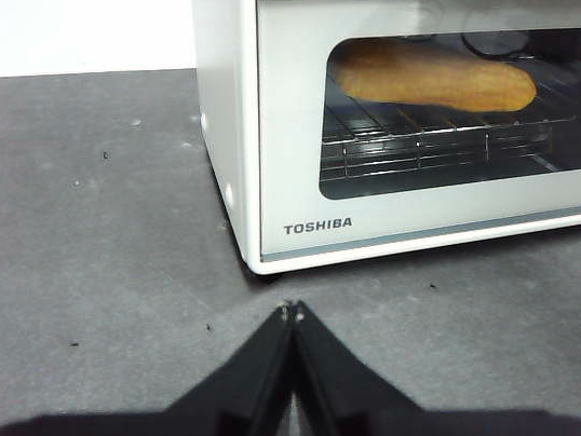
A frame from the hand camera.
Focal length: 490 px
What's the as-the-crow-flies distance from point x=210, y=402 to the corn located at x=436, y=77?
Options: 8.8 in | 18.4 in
8.8 in
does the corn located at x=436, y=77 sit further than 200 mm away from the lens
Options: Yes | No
Yes
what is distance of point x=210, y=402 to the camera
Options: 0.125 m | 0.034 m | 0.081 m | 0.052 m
0.081 m
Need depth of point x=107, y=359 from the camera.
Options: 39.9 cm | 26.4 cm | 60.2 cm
26.4 cm
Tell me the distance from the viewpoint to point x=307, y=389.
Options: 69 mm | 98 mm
98 mm
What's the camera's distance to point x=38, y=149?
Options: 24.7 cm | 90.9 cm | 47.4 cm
47.4 cm
